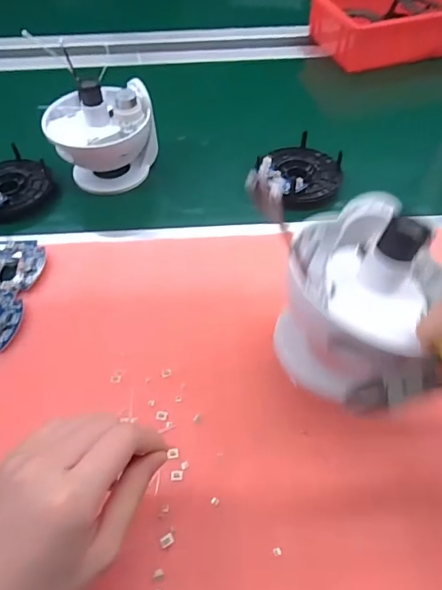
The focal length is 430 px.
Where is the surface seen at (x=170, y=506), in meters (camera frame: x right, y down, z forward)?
(-0.035, 0.144, 0.297)

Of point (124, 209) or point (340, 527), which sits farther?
point (124, 209)

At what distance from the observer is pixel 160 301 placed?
413mm

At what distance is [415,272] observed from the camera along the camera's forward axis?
28.9 centimetres

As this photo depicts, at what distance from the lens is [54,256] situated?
1.411 feet

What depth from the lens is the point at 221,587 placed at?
0.884ft

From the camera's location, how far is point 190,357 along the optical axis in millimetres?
367

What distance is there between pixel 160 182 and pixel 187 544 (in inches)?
16.86

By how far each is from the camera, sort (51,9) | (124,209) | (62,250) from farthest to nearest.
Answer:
1. (51,9)
2. (124,209)
3. (62,250)

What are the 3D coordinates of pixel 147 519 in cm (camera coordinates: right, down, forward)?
(-4.9, 15.0, 29.1)

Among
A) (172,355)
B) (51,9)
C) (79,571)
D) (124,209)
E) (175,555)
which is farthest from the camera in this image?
(51,9)

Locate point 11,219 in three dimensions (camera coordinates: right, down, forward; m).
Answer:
(-0.242, -0.087, 0.502)

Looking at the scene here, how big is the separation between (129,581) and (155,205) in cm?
43.3

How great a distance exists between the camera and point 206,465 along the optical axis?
0.31 metres

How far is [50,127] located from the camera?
1.581ft

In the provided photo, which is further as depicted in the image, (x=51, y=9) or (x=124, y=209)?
(x=51, y=9)

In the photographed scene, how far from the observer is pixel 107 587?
26.8 centimetres

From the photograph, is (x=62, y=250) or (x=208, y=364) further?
(x=62, y=250)

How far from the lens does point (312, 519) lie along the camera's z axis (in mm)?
287

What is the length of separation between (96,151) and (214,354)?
262 mm

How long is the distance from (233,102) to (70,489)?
2.249 feet

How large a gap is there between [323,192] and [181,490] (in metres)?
0.35

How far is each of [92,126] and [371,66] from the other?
1.535 feet
